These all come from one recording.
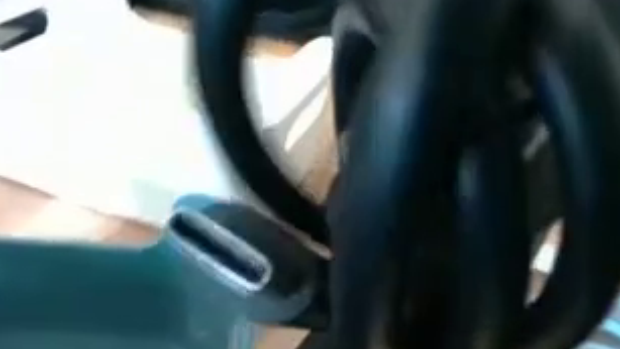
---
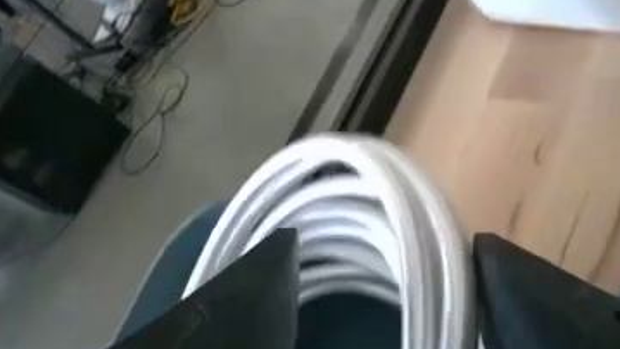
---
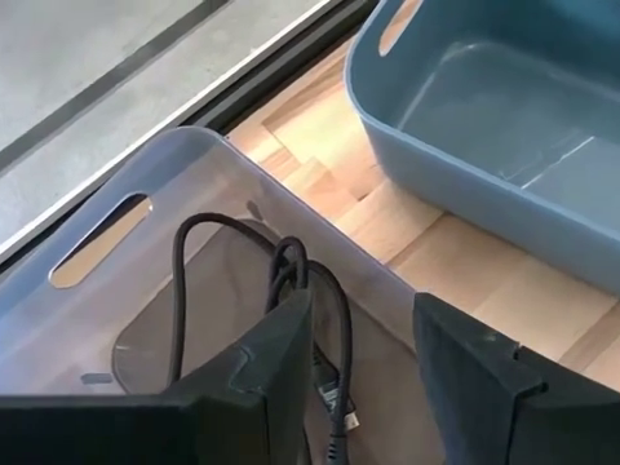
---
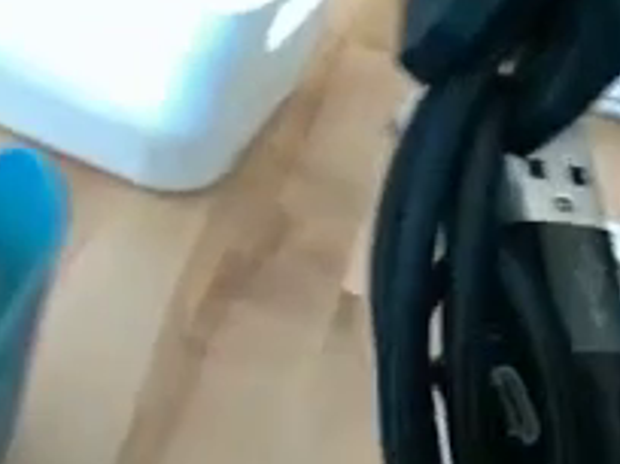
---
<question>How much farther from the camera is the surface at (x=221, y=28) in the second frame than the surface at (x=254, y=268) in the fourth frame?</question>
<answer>2311 millimetres.</answer>
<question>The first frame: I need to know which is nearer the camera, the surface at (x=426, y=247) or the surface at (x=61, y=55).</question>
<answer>The surface at (x=426, y=247).</answer>
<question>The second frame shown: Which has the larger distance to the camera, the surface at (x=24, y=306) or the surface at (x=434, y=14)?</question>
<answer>The surface at (x=24, y=306).</answer>
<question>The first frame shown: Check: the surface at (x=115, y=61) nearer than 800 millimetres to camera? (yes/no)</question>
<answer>Yes.</answer>
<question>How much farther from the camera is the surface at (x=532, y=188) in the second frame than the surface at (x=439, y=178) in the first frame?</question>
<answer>176 millimetres.</answer>
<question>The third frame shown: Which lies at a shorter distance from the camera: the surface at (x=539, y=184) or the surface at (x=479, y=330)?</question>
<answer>The surface at (x=479, y=330).</answer>
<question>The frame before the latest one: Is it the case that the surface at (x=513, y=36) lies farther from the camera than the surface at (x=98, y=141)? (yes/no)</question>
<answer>No.</answer>
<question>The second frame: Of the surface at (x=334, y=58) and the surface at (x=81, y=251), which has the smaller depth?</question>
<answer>The surface at (x=334, y=58).</answer>
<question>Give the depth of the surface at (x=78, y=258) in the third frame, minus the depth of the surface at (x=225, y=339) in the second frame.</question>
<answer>162 millimetres.</answer>
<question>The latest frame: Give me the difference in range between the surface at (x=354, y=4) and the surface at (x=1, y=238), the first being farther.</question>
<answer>259 millimetres.</answer>
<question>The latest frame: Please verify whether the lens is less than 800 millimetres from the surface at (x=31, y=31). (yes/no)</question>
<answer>Yes.</answer>
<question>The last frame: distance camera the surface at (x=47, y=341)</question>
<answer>319 millimetres.</answer>
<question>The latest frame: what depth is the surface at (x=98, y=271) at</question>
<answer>347 millimetres.</answer>
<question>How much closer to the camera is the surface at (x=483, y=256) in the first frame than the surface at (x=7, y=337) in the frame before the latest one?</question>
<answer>144 millimetres.</answer>
